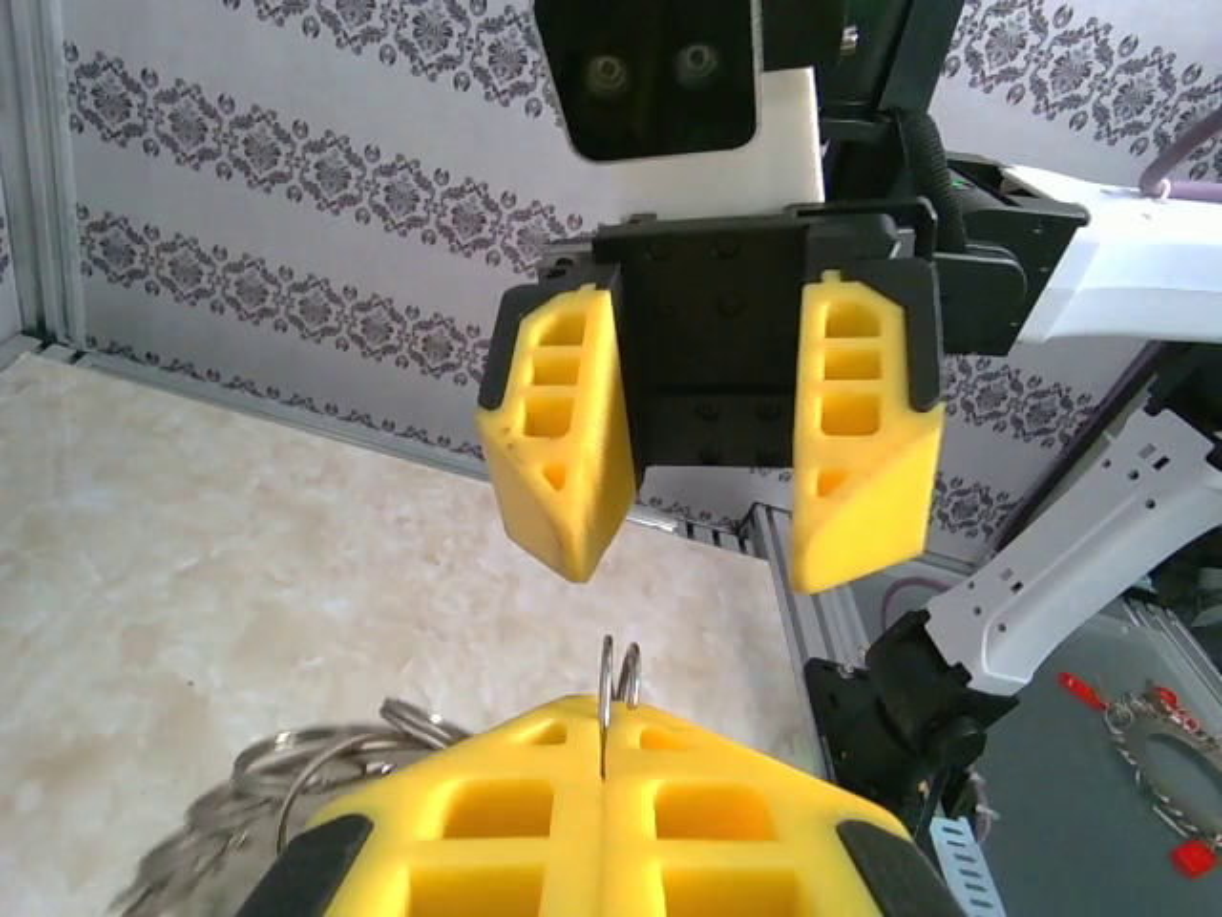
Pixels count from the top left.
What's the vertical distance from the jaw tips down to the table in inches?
14.5 in
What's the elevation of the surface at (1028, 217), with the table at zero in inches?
16.3 in
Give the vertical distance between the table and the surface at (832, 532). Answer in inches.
14.9 in
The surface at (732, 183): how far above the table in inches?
16.0 in
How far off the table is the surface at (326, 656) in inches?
0.0 in
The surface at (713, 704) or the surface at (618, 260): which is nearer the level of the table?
The surface at (713, 704)
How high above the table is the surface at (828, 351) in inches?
15.6 in
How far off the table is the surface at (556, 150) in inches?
11.2 in
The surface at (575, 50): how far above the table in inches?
16.7 in
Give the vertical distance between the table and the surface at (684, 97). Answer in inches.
16.6 in
